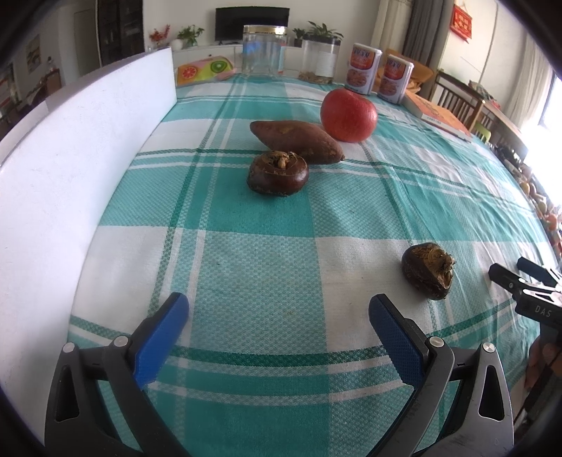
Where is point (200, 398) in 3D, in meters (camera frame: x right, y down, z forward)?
(-0.039, 0.084, 0.081)

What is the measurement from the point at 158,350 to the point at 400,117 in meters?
0.48

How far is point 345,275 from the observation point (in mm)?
130

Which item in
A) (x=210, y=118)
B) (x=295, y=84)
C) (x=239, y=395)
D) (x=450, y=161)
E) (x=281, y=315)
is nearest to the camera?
(x=239, y=395)

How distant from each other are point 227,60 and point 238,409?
51.6 centimetres

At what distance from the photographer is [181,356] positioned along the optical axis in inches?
3.65

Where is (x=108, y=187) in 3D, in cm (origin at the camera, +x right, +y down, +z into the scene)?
(-14.8, -3.9, 14.3)

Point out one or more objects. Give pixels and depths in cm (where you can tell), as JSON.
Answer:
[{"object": "white board", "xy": [70, 169]}, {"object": "red apple", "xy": [348, 115], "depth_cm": 19.7}, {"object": "dark water chestnut", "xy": [429, 271]}, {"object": "tabletop", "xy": [246, 253], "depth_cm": 13.3}, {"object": "sweet potato", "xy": [297, 141], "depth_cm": 16.9}]

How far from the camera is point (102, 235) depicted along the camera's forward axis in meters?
0.13

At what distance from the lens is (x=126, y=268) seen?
0.380 ft

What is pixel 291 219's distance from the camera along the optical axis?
0.15m

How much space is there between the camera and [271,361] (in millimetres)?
98

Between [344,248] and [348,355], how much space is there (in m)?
0.07

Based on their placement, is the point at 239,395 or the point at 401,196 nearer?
the point at 239,395

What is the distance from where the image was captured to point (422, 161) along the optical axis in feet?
0.76

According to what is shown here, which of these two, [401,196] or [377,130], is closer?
[401,196]

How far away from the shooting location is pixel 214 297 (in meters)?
0.12

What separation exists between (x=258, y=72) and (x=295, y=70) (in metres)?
0.10
